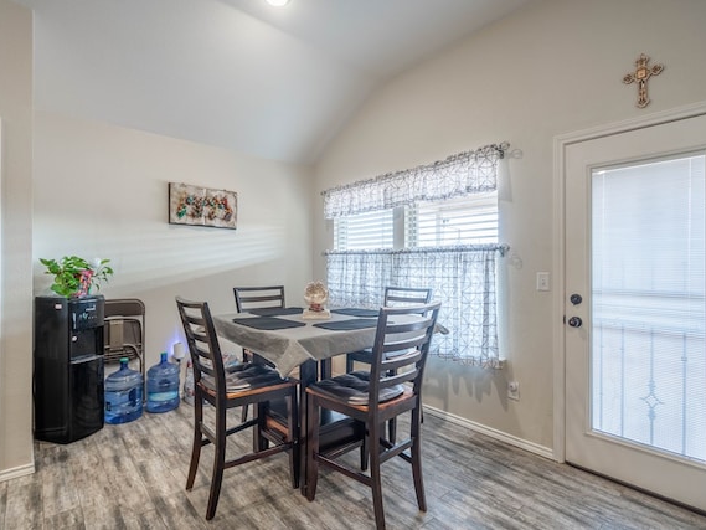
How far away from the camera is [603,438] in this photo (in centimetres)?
217

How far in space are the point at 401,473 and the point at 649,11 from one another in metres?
2.85

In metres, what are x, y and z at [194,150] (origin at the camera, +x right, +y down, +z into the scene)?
(-1.50, -1.07, 3.49)

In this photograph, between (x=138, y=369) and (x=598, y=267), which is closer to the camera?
(x=598, y=267)

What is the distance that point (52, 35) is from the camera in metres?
2.37

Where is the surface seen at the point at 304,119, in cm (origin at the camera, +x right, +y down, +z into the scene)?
(-48, -144, 369)

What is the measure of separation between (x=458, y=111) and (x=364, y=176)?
44.1 inches

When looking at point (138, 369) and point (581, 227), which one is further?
point (138, 369)

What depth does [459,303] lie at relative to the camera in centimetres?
278

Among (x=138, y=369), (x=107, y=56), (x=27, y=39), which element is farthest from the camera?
(x=138, y=369)

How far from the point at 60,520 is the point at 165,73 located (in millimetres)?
2897

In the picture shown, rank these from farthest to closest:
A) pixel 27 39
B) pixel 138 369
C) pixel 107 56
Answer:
pixel 138 369, pixel 107 56, pixel 27 39

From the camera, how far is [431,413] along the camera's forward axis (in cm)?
307

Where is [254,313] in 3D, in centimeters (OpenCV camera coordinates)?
(-70, 34, 265)

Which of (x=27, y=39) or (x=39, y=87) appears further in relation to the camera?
(x=39, y=87)

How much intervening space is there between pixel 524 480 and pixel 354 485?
95cm

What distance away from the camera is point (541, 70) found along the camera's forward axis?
244 cm

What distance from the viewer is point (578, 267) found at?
227cm

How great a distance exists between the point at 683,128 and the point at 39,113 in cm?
409

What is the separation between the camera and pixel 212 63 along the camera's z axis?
2.88m

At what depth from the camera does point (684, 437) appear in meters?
1.93

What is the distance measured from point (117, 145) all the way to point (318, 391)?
8.85ft

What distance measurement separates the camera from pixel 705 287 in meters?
1.86
